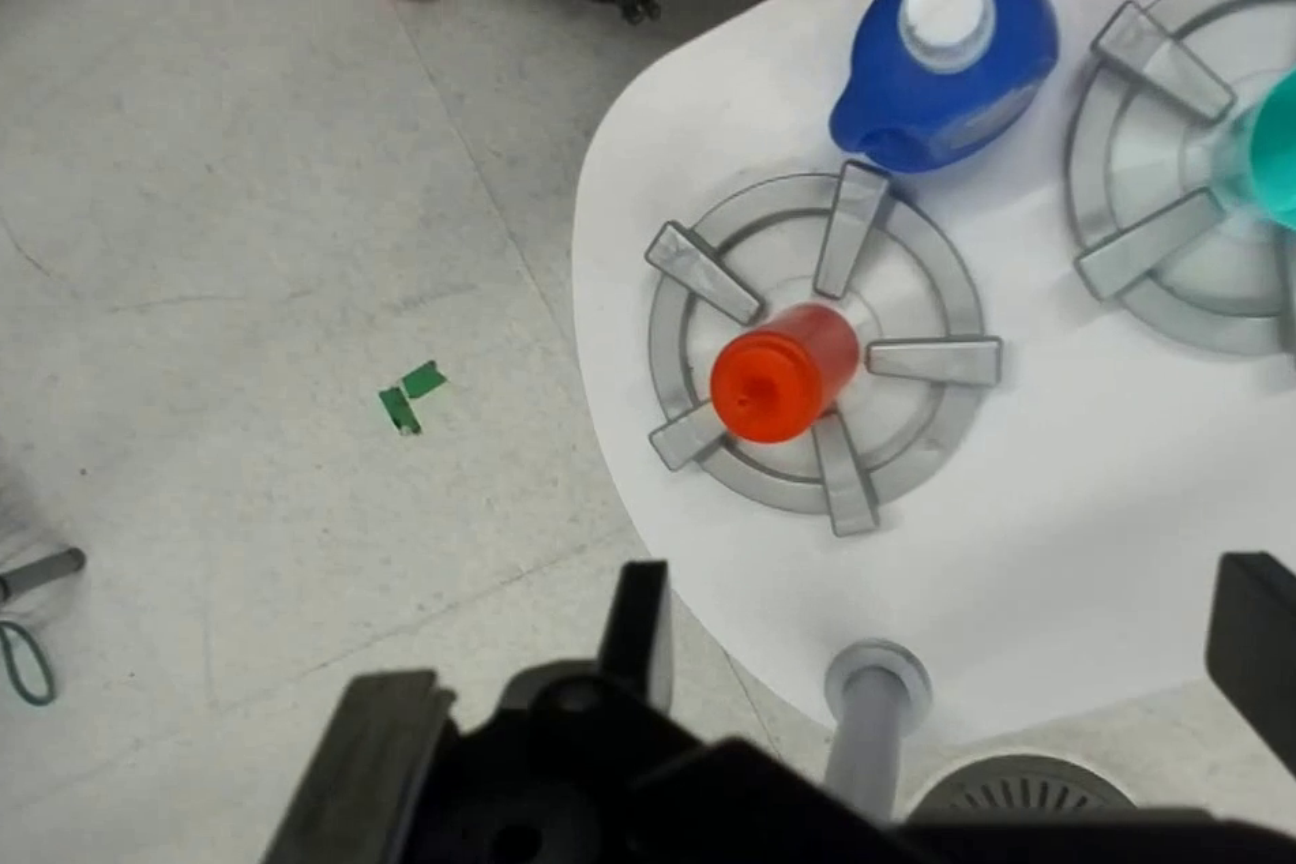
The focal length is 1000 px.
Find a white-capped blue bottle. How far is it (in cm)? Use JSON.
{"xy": [951, 56], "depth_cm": 25.0}
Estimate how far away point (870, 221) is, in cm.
35.6
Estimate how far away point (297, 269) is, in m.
0.93
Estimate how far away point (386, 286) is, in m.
0.91
